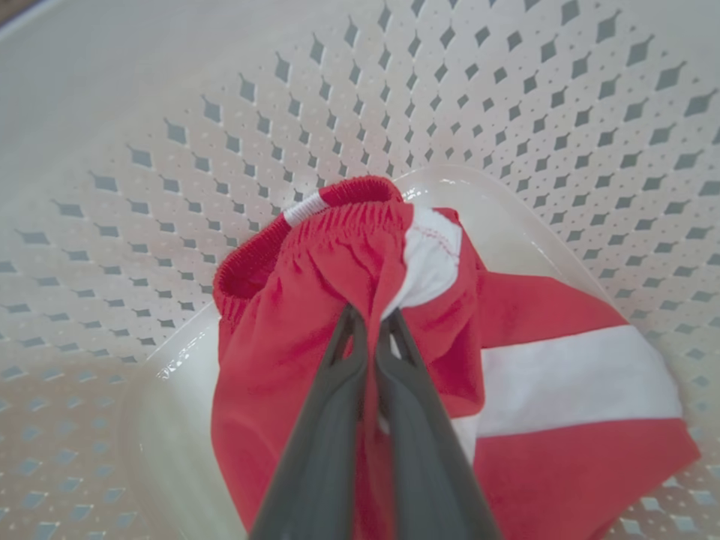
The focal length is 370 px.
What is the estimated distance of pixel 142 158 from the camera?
0.395 ft

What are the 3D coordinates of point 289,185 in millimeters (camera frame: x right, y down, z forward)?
(-33, -40, 173)

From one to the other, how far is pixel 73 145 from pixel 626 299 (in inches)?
7.74

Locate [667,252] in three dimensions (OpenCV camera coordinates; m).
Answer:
(0.102, -0.006, 0.114)

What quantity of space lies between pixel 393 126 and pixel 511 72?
5.8 centimetres

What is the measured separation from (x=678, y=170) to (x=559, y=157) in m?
0.04

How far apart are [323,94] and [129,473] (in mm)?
191

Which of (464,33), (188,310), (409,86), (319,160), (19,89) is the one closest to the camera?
(19,89)

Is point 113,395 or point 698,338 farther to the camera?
point 113,395

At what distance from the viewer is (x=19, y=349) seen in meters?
0.14

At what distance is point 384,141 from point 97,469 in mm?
201

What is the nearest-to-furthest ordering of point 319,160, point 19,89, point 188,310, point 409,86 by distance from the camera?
1. point 19,89
2. point 409,86
3. point 319,160
4. point 188,310

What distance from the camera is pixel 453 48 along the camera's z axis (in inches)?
4.86

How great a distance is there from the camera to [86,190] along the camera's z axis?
117mm

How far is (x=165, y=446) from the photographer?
0.18m

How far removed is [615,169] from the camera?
0.373 ft

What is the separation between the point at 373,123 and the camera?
0.16 metres

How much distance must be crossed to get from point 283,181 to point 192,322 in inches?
3.60

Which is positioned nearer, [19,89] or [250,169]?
[19,89]

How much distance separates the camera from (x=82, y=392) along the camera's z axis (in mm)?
174

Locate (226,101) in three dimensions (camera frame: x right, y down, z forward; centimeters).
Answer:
(-4.4, -5.6, 12.0)

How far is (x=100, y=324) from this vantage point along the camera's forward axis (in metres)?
0.17

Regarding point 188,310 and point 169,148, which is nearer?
point 169,148
